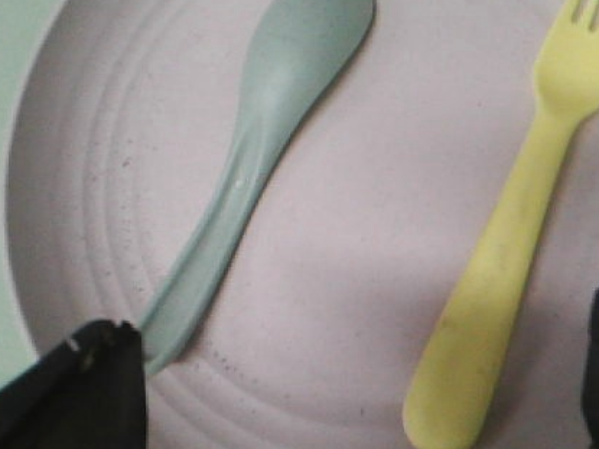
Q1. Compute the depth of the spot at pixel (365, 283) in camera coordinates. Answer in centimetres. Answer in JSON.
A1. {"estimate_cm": 22.5}

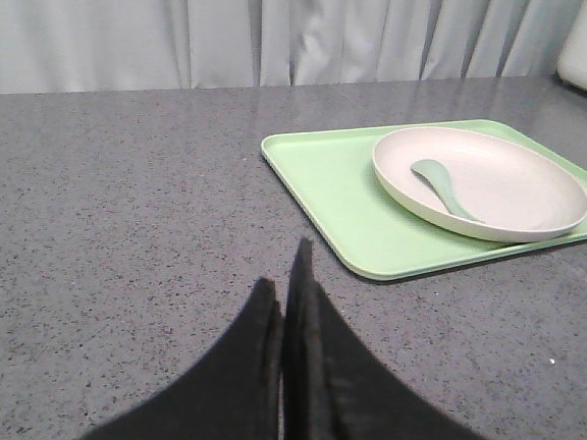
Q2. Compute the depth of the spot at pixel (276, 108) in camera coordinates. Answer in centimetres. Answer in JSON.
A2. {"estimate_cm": 71.6}

